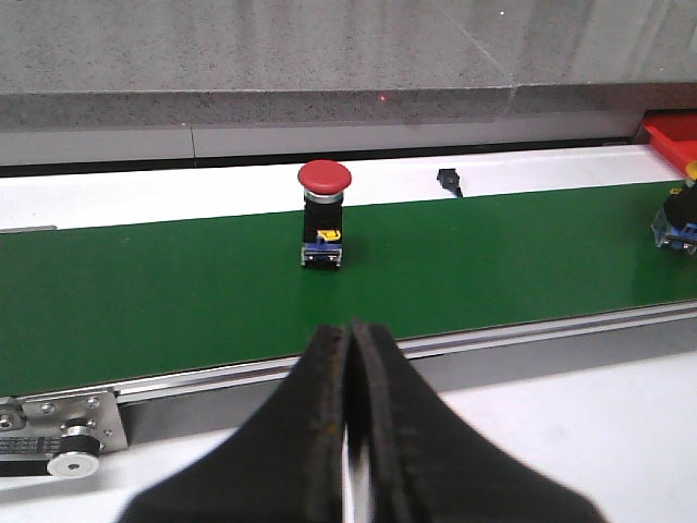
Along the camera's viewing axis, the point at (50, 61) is 57 centimetres out.
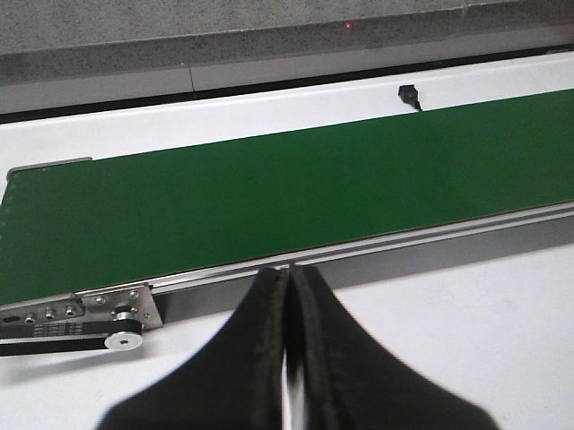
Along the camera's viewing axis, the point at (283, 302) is 10 centimetres out.
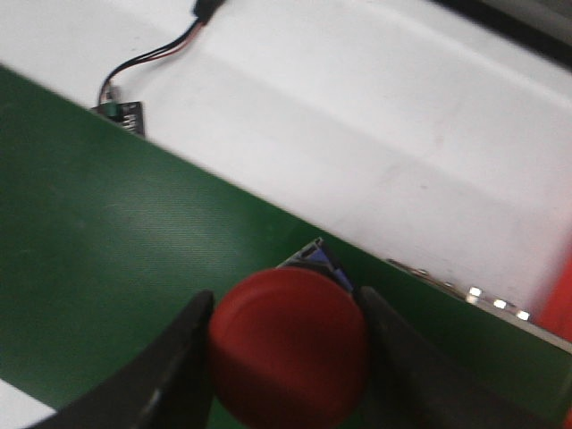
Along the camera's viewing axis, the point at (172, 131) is 30 centimetres out.
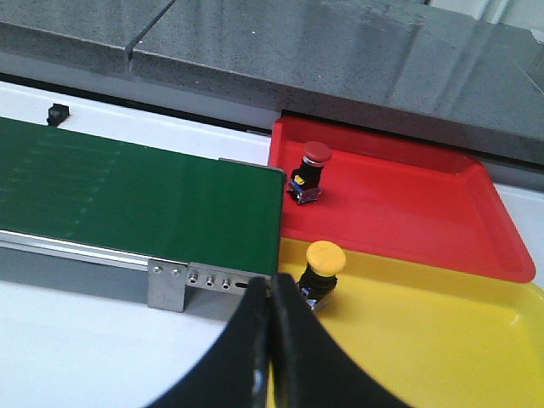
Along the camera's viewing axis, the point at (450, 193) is 62 centimetres out.
